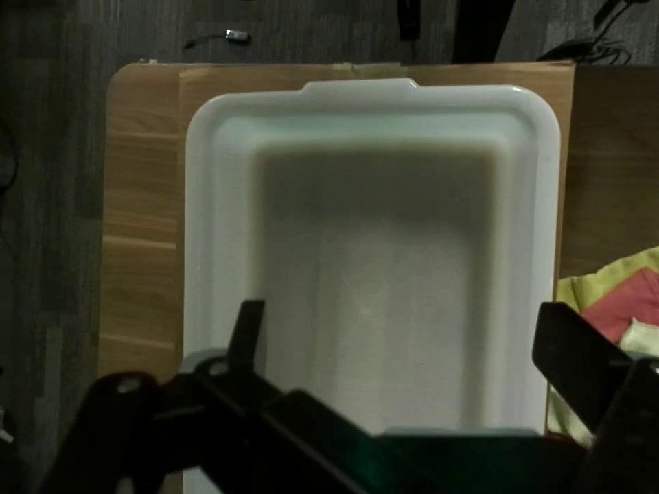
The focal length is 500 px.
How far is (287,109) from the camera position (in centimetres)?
38.4

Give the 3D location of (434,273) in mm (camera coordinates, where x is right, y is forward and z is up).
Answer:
(82, 402, -21)

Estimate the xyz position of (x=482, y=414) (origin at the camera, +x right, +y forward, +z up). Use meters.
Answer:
(0.114, 0.381, -0.125)

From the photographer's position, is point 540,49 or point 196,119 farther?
point 540,49

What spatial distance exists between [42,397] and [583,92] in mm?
1926

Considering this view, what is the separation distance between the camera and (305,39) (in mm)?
1540

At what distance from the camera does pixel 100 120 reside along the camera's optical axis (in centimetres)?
169.2

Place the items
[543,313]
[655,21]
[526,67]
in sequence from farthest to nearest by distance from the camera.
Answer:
[655,21] > [526,67] > [543,313]

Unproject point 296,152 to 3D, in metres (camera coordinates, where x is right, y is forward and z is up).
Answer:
(-0.027, 0.403, 0.076)

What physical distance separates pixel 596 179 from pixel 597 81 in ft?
0.41

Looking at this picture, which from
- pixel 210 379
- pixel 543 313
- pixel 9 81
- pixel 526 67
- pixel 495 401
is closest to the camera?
pixel 210 379

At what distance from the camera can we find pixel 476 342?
38.7 cm

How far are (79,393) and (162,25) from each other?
1.30 m

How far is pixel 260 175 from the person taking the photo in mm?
408

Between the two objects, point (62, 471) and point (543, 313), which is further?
point (543, 313)

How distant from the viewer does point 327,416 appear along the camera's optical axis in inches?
3.60

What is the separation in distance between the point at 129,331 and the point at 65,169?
1138 mm

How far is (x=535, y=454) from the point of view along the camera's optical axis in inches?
3.64

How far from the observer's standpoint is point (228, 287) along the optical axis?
1.356 feet

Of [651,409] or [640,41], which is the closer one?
[651,409]

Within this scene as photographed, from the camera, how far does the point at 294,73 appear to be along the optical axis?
48.4 centimetres

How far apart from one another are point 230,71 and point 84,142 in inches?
56.63

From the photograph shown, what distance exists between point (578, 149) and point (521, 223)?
370mm
